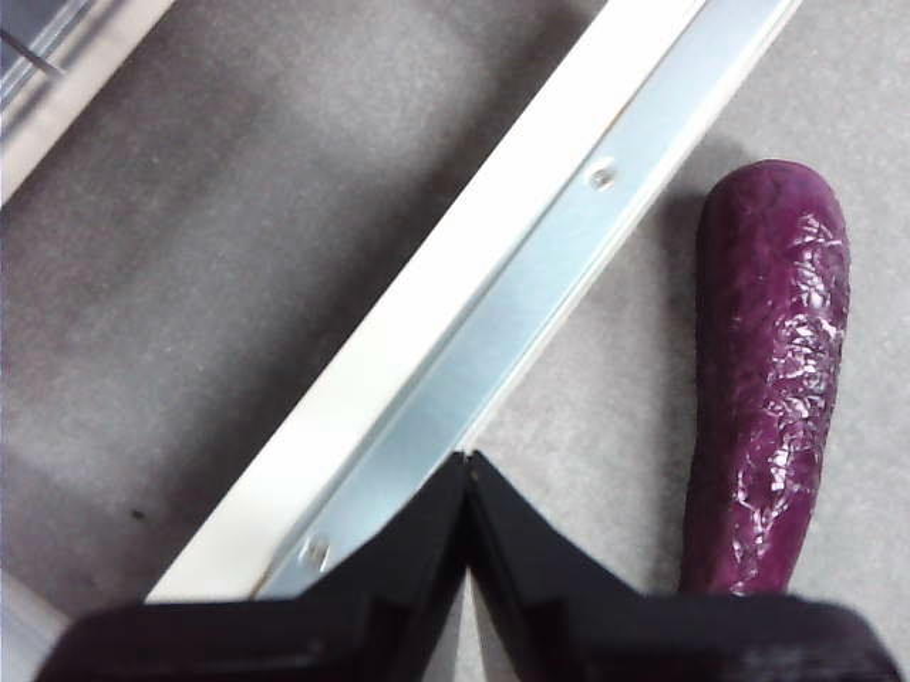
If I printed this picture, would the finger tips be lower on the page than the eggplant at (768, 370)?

Yes.

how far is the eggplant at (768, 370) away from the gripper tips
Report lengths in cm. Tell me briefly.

11.2 centimetres.

